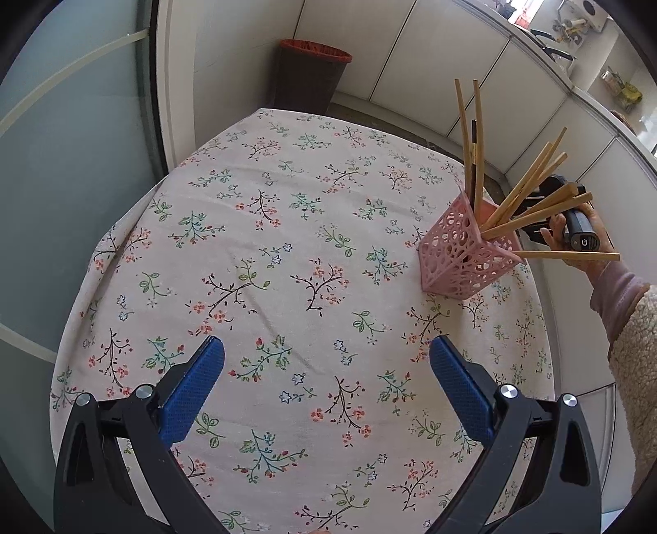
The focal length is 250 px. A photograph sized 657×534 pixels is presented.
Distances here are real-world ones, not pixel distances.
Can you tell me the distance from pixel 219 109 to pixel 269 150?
390 mm

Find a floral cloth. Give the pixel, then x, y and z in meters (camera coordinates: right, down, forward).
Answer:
(288, 255), at (-0.039, -0.013, 0.244)

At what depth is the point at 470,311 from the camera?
0.903 feet

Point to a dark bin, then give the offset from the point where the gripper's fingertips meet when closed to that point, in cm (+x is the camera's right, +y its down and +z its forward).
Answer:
(310,76), offset (-5.8, -65.9, 52.0)

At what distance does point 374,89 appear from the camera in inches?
34.76

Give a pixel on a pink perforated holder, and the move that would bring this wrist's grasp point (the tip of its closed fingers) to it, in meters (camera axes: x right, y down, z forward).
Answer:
(466, 257), offset (0.129, -0.045, 0.080)

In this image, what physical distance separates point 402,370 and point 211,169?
0.313 meters

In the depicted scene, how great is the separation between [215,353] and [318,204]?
0.224 metres

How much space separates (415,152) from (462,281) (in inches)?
10.61

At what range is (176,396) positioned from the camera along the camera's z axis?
6.5 centimetres

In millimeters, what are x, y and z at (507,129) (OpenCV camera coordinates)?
(848, -656, 835)

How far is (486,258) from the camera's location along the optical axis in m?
0.205

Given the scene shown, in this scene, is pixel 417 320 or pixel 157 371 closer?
pixel 157 371

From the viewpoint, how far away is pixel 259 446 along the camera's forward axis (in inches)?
6.05

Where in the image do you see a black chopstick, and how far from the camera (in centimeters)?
[474,179], 20.0 centimeters

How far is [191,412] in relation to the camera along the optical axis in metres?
0.071

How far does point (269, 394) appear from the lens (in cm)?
17.7

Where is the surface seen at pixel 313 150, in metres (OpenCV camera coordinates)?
(-0.022, -0.169, 0.337)

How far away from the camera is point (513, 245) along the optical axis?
0.215 metres

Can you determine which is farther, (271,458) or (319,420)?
(319,420)

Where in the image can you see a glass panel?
[61, 144]

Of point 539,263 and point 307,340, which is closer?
point 307,340
